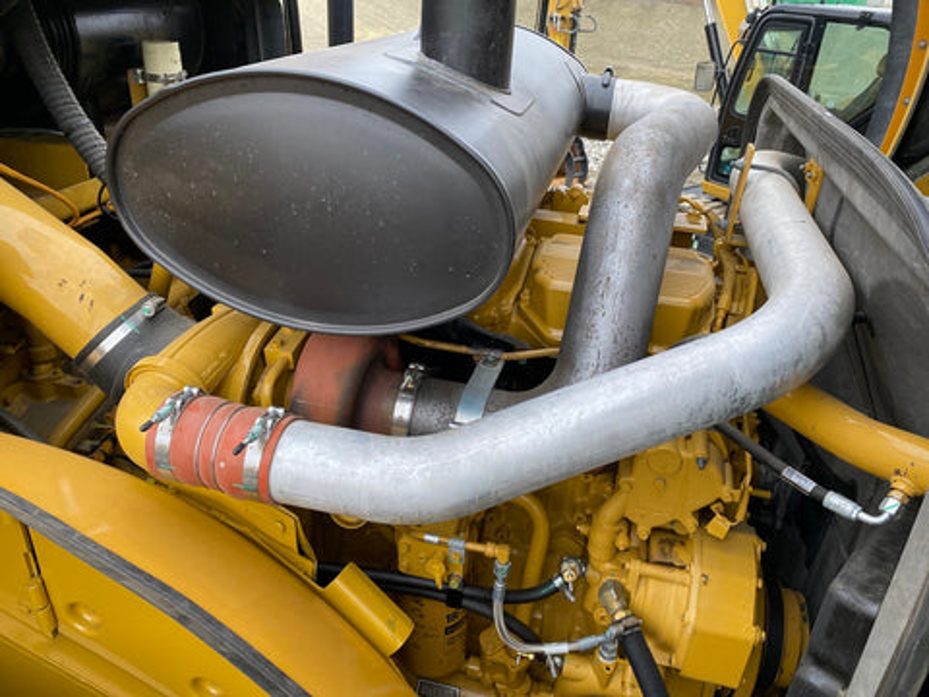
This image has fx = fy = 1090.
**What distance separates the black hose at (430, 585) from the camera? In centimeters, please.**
Roughly 155.9 cm.

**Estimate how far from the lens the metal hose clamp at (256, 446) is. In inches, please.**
Roughly 49.2 in.

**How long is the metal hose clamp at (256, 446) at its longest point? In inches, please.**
Roughly 3.9 in.

